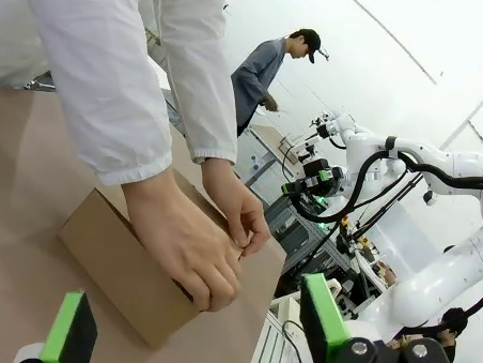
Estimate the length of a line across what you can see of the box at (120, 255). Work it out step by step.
Actual size ≈ 18.0 cm
Edge pixels: (83, 202), (174, 332)
Size in the image = √((174 − 83)² + (332 − 202)²) = 159 px
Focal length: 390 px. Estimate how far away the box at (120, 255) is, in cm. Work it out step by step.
Depth = focal length × actual size ÷ size in the image = 390 × 18.0 ÷ 159 = 44.2 cm
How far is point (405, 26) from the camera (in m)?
3.57
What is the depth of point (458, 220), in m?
3.25
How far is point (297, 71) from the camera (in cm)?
405.6
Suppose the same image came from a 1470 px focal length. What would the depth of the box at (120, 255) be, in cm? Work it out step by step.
Depth = focal length × actual size ÷ size in the image = 1470 × 18.0 ÷ 159 = 166.4 cm
